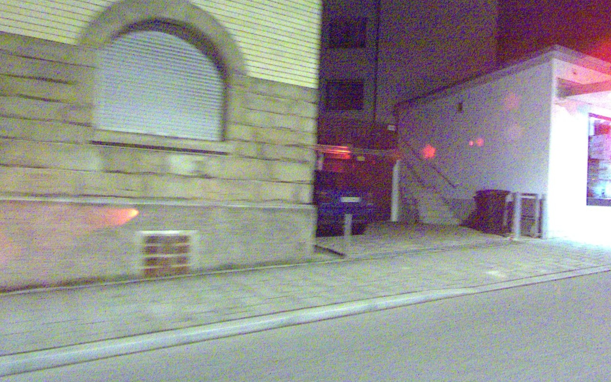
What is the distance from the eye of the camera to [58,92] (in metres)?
5.34

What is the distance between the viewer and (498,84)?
1222 centimetres

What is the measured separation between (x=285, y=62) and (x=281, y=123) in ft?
3.03

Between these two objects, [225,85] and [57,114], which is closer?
[57,114]

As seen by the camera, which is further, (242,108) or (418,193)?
(418,193)

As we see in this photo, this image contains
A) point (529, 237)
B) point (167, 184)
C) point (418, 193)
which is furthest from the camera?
point (418, 193)

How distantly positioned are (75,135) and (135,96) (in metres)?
0.93

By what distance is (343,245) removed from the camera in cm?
836

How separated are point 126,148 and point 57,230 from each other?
123 cm

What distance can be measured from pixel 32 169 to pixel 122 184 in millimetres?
995

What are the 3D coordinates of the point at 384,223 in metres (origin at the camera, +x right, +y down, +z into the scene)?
(2.08, 0.83, 12.10)

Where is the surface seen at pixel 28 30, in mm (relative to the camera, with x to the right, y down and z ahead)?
(-3211, -1789, 5202)

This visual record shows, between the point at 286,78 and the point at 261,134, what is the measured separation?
3.06 ft

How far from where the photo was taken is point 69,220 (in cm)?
544

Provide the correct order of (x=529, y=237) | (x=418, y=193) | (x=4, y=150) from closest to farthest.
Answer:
(x=4, y=150)
(x=529, y=237)
(x=418, y=193)

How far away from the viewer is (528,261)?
7482mm

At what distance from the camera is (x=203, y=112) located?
6523mm

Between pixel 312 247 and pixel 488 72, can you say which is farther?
pixel 488 72

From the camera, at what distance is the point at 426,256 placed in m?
7.67

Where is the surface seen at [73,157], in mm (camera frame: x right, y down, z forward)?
(-2810, -394, 5513)

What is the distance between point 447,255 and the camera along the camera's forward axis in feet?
25.3

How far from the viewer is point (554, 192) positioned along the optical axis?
35.4 feet

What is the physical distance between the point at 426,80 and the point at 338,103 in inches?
153
